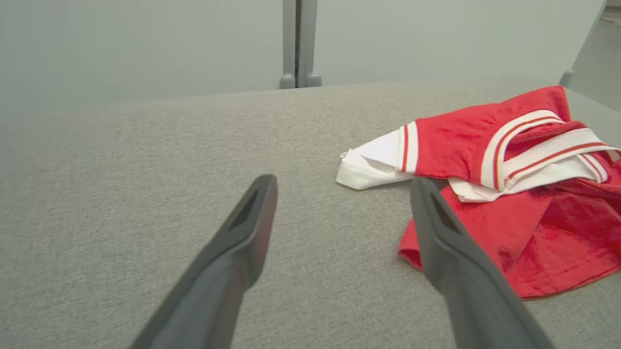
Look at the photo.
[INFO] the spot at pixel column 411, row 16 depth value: 84.7cm
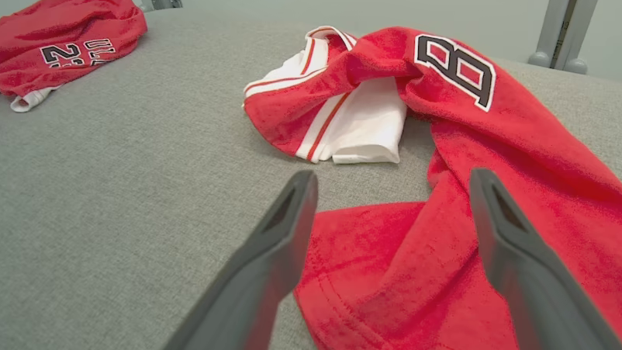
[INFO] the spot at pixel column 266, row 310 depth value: 7.9cm
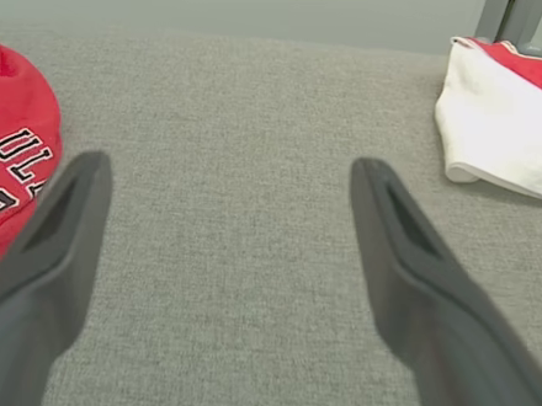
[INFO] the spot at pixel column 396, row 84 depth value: 39.1cm
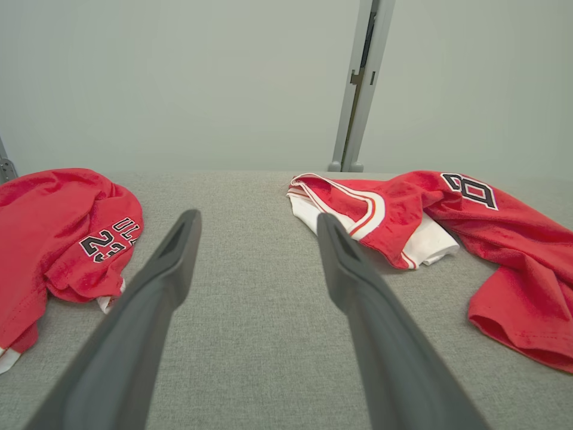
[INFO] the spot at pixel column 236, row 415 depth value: 18.9cm
